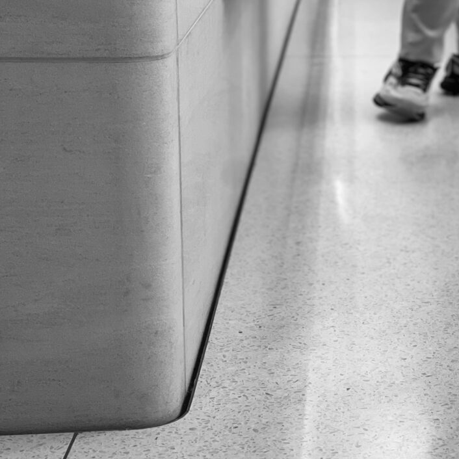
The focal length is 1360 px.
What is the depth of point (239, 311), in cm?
235.8
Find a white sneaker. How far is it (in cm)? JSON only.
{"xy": [406, 89], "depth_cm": 319.5}
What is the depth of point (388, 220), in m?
2.655
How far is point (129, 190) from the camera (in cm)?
200.7
